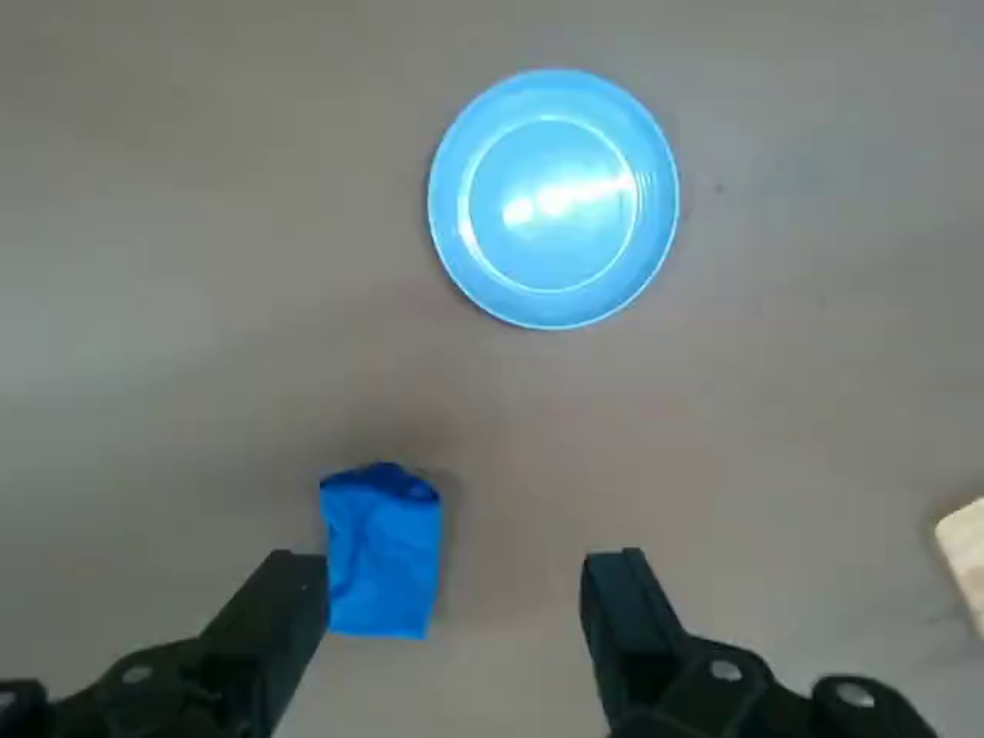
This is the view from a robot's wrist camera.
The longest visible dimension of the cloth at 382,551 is 6.0 inches.
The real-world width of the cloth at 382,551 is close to 3.8 inches.
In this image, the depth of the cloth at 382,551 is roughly 19.8 inches.
